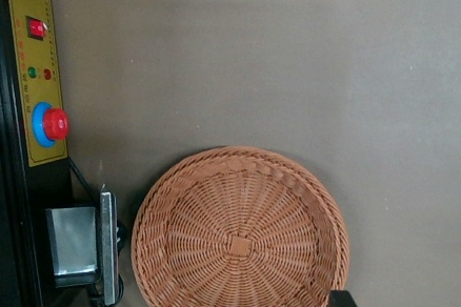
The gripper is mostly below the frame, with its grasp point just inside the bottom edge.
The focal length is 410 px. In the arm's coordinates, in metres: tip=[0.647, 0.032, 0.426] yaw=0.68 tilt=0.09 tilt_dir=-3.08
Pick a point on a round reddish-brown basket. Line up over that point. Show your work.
Round reddish-brown basket: at (240, 246)
Spot straight below the gripper: (252, 170)
Offset right in the image ≈ -0.019 m
Offset up in the image ≈ -0.109 m
Image right, in the arm's axes = (cos(yaw), sin(yaw)) = (cos(0.68), sin(0.68)) = (0.778, 0.629)
Image up, in the arm's axes = (-sin(yaw), cos(yaw)) = (-0.629, 0.778)
Move = offset right × image right + offset up × image up = -0.019 × (0.778, 0.629) + (-0.109) × (-0.629, 0.778) = (0.054, -0.097) m
Goal = tip + move = (0.647, 0.032) + (0.054, -0.097) = (0.701, -0.065) m
Distance to move = √(0.054² + (-0.097)²) = 0.111 m
Lined up before moving (within 0.02 m)? 0.111 ≥ 0.02, so no
